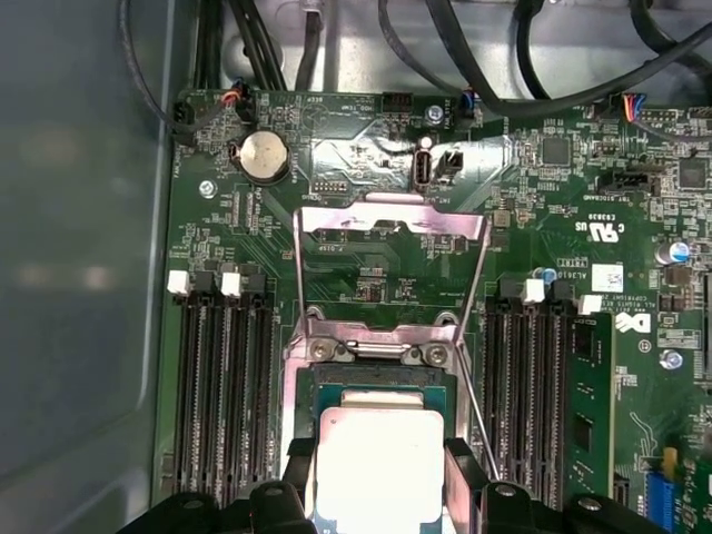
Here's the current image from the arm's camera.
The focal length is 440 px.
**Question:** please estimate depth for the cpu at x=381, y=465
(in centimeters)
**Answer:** 14.7

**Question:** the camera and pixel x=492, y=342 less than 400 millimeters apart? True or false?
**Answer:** True

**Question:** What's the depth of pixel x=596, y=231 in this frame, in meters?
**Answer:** 0.183

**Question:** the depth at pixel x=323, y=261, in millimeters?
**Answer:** 184

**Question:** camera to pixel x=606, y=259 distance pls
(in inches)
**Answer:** 7.2

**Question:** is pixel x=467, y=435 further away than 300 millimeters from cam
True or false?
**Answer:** False

